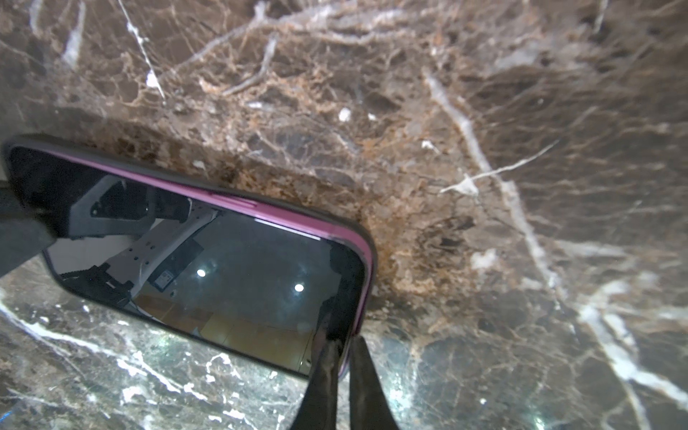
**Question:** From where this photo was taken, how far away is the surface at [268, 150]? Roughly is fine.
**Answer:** 9 cm.

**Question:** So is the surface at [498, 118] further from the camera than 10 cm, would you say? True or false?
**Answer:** False.

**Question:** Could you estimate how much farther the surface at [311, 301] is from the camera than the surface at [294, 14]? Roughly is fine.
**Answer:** 2 cm.

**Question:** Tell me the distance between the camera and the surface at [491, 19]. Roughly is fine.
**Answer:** 7 cm.

